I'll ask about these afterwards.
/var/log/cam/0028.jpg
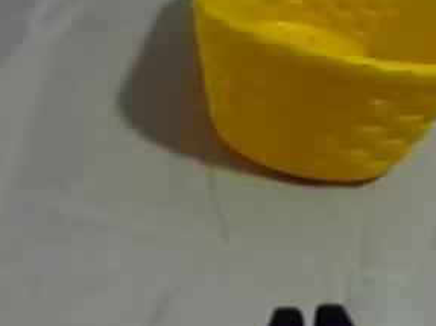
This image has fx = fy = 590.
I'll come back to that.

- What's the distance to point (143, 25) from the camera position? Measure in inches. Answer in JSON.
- {"result_in": 21.0}
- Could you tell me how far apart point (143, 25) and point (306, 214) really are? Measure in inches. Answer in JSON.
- {"result_in": 10.0}
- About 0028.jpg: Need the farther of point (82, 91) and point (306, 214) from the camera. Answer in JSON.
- {"result": "point (82, 91)"}
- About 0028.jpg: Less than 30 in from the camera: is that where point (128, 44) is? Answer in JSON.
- {"result": true}
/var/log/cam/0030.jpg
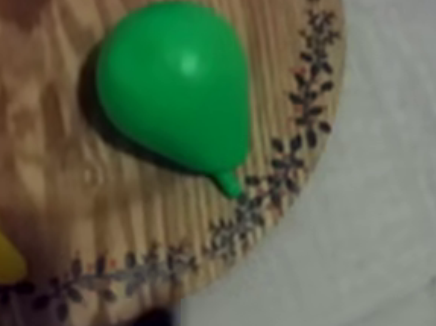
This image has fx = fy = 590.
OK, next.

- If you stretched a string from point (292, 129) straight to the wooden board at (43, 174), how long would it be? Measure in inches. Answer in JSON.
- {"result_in": 5.2}
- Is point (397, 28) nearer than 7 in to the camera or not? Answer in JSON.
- {"result": false}
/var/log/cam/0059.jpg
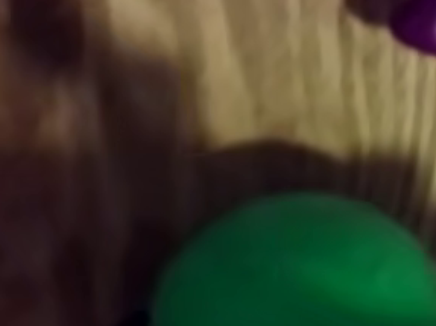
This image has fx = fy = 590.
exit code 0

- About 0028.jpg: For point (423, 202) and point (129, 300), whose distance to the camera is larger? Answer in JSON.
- {"result": "point (423, 202)"}
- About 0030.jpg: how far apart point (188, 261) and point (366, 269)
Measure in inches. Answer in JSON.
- {"result_in": 4.4}
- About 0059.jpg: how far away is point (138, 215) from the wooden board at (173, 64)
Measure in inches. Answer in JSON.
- {"result_in": 1.5}
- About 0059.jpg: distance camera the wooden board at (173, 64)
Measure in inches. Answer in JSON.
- {"result_in": 5.4}
